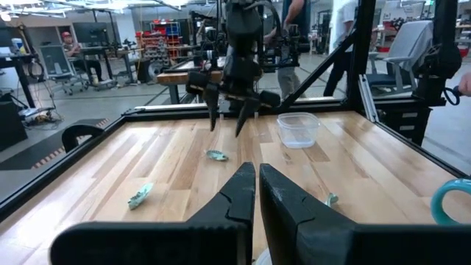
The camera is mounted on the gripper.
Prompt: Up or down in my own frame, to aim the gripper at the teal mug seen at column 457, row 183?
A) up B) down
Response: B)

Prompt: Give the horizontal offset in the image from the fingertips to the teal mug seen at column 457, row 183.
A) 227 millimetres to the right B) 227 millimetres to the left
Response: A)

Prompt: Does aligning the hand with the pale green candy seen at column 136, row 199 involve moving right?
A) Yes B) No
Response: B)

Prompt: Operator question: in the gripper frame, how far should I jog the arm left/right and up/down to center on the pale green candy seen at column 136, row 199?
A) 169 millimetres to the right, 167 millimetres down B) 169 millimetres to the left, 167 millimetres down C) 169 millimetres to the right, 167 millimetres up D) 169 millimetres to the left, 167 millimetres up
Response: B)

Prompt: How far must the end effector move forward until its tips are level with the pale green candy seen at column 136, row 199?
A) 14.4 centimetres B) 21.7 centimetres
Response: B)

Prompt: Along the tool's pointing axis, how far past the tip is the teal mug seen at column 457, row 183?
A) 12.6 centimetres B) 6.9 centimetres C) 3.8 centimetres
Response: A)

